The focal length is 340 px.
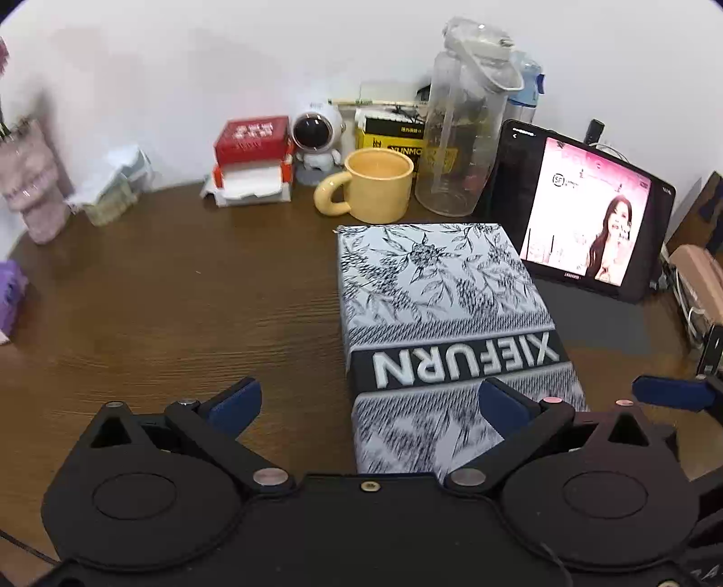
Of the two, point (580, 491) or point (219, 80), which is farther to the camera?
point (219, 80)

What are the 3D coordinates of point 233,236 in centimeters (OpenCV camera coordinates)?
(-18.5, -8.3, 42.7)

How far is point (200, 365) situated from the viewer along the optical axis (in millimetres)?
305

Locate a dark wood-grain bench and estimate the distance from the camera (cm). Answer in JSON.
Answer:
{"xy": [172, 307], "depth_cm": 34.6}

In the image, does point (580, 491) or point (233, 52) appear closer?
point (580, 491)

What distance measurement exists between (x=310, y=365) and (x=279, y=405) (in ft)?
0.17

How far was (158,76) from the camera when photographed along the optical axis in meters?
0.37

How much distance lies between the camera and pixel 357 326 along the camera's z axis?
223mm

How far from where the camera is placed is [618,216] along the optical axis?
1.152 ft

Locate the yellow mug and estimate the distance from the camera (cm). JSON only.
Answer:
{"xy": [377, 185], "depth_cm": 40.9}

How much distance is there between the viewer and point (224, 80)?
0.41m

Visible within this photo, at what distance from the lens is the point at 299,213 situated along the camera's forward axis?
0.46 metres

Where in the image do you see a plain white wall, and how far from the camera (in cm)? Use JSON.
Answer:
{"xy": [226, 59], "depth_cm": 38.4}

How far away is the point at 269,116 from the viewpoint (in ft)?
1.57

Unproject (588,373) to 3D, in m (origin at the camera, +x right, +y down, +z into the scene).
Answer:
(0.251, 0.087, 0.324)

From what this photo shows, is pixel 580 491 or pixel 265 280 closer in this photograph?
pixel 580 491

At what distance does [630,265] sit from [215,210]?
2.025 ft

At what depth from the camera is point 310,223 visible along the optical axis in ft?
1.48

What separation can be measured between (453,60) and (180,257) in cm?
42.7

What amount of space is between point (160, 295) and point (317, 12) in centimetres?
45.0
